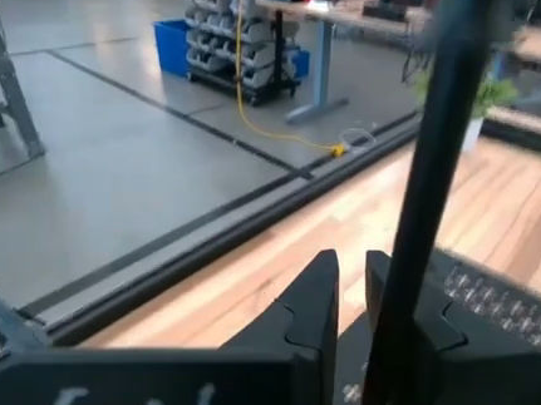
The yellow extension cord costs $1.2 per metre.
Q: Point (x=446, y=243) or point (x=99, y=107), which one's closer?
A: Of point (x=99, y=107) and point (x=446, y=243), the shallower in depth is point (x=446, y=243).
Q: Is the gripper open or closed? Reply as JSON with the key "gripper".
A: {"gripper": "open"}
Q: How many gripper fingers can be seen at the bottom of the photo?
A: There are two gripper fingers.
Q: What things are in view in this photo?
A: In view are a black pole, a dark gripper, a wooden tabletop, a rack of grey bins, a blue bin, a yellow cord, a green plant in a white pot, and a grey floor with dark lines.
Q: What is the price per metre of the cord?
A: $1.2 per metre
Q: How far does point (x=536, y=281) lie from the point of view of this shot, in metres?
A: From the lens, point (x=536, y=281) is about 0.42 meters away.
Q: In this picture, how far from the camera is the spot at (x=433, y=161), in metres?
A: The camera is separated from the spot at (x=433, y=161) by 0.06 meters.
